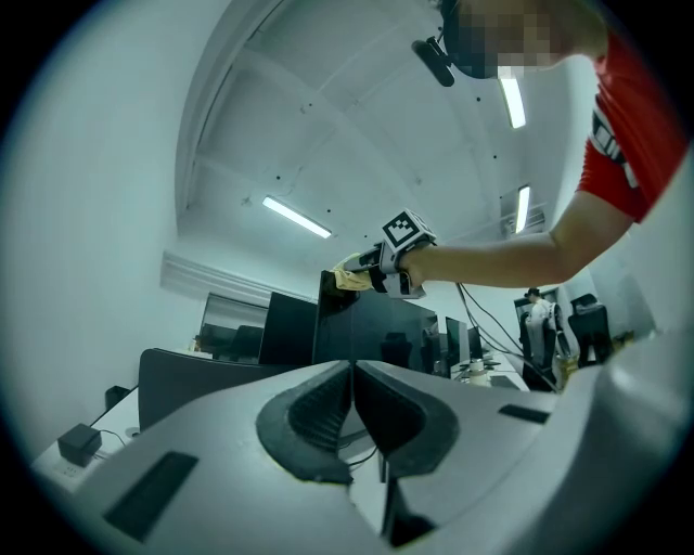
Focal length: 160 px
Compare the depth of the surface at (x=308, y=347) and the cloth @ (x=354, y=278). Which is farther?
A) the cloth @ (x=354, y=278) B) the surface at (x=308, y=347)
B)
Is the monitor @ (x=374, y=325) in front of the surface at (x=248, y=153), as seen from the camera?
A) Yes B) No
A)
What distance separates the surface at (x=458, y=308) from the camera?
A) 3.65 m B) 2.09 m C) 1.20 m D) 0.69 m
A)
